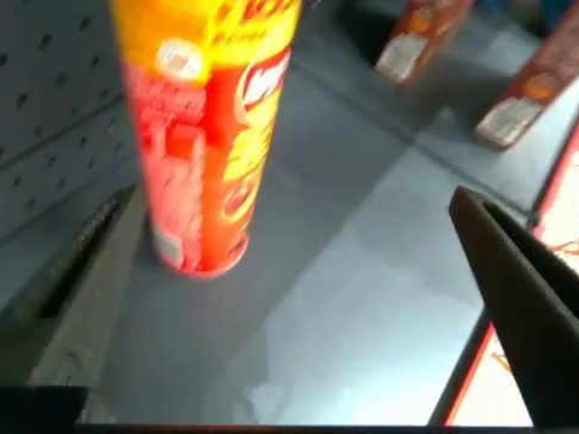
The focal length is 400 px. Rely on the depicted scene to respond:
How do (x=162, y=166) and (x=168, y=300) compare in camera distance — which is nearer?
(x=162, y=166)

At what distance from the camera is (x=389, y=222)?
0.322 meters

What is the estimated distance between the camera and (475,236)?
0.376 ft

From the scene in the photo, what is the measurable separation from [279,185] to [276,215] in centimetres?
2.9

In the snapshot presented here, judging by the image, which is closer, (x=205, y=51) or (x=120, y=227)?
(x=120, y=227)

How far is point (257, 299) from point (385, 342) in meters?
0.091

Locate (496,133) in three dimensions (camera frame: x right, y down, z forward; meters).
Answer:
(0.196, -0.080, 0.385)

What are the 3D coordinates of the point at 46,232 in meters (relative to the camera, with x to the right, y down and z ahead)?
(-0.167, 0.010, 0.258)

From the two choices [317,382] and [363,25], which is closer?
[317,382]

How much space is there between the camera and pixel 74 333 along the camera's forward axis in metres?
0.077

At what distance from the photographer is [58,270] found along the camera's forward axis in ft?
0.275

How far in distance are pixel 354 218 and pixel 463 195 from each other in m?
0.195

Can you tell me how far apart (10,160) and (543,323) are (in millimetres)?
263

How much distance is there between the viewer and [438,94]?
0.423 m

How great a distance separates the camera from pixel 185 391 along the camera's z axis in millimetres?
224

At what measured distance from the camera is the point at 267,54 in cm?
14.1

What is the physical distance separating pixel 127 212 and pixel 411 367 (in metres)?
0.224

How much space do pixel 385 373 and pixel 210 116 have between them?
19.8 cm

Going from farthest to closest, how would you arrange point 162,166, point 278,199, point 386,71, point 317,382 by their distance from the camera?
1. point 386,71
2. point 278,199
3. point 317,382
4. point 162,166

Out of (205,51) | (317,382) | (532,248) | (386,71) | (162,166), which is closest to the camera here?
(532,248)

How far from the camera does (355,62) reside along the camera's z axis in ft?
1.390

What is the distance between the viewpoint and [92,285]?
0.281 ft

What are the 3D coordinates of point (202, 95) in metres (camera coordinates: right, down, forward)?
(-0.033, -0.045, 0.144)
